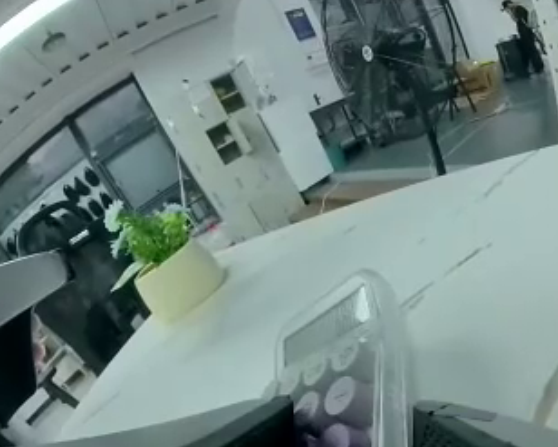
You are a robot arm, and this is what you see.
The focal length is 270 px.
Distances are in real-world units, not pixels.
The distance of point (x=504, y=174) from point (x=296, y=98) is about 3.2m.
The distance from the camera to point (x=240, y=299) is 0.3m.
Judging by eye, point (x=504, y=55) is 3.9m from the camera.
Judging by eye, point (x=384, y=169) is 2.3m from the camera.
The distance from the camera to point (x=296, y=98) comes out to 3.1m.
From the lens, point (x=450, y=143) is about 2.1m away.
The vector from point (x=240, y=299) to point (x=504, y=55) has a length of 6.7m.
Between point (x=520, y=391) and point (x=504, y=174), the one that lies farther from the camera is point (x=504, y=174).
